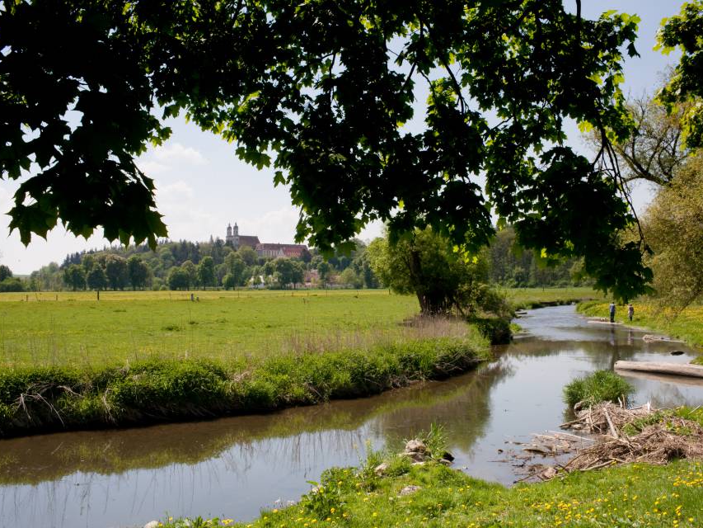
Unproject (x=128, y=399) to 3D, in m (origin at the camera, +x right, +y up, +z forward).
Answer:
(-5.67, -3.46, 13.52)

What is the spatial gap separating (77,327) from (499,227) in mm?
29615

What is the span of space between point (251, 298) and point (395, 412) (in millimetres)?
51509

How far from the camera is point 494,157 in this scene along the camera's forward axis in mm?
6298

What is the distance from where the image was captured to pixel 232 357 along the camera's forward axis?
16.6 m

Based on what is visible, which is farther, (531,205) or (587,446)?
(587,446)

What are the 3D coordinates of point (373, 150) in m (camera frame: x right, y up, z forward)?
(0.23, 1.17, 5.43)

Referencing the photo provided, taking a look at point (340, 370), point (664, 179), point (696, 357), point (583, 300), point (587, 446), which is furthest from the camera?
point (583, 300)

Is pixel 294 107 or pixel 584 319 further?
pixel 584 319

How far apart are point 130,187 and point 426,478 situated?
736cm

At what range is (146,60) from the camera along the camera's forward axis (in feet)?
17.9

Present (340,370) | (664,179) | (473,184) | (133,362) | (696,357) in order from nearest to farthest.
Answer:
(473,184) < (133,362) < (340,370) < (696,357) < (664,179)

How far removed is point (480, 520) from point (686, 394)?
13028mm

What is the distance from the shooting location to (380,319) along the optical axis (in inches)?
1474

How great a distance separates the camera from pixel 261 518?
7495 mm

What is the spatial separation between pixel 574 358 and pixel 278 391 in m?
15.2

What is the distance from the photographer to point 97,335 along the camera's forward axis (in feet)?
88.2

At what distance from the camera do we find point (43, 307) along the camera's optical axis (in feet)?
147

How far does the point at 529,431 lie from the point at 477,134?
9.57 m

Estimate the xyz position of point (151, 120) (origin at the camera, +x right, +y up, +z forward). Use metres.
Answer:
(-2.20, 1.58, 5.83)

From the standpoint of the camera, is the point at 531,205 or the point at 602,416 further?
the point at 602,416

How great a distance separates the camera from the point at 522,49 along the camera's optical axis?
6.50 meters

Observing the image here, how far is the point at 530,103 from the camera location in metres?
6.26
